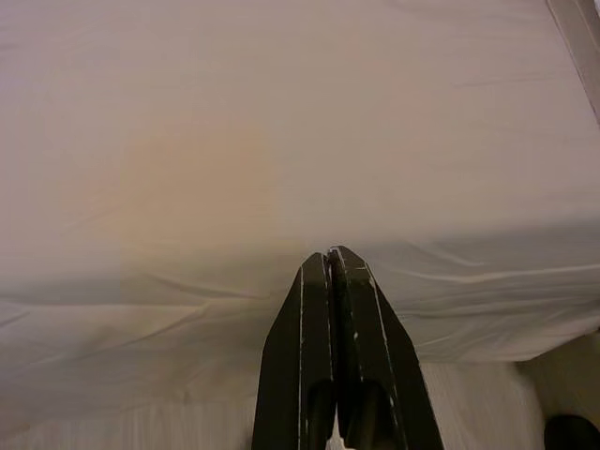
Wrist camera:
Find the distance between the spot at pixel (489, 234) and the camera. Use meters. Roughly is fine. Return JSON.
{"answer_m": 0.18}
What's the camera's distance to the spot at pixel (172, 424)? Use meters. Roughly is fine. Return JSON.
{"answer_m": 0.56}
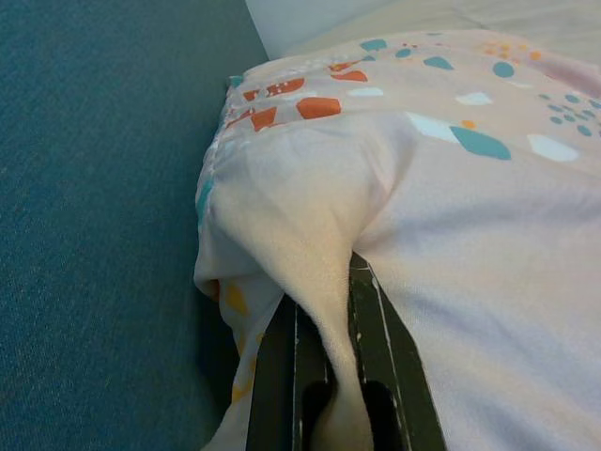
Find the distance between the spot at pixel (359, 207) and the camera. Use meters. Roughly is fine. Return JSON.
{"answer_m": 0.10}
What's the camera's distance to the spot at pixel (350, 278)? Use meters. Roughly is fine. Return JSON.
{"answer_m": 0.08}
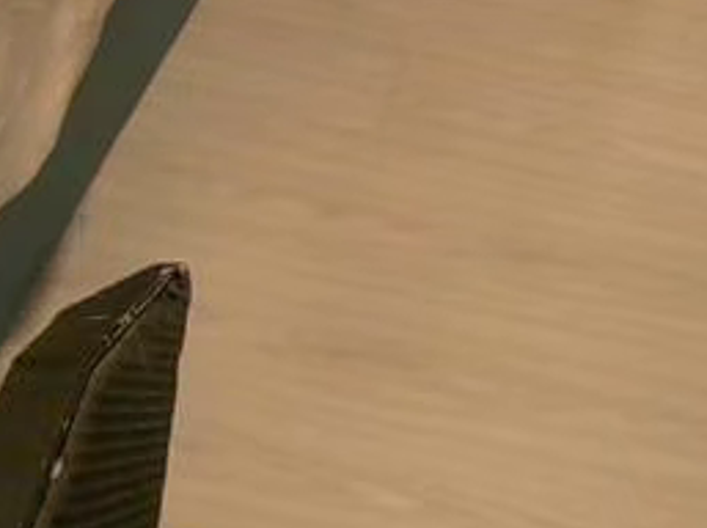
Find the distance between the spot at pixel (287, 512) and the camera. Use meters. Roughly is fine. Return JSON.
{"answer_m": 1.03}
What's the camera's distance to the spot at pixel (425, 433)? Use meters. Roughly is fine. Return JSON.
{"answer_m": 1.10}
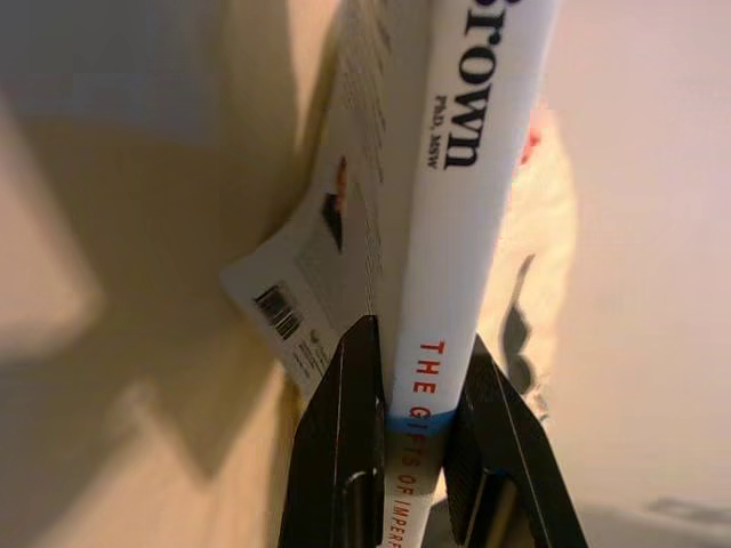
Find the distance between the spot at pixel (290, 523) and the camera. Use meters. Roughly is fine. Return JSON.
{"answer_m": 0.06}
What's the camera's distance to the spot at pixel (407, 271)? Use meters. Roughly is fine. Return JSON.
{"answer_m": 0.06}
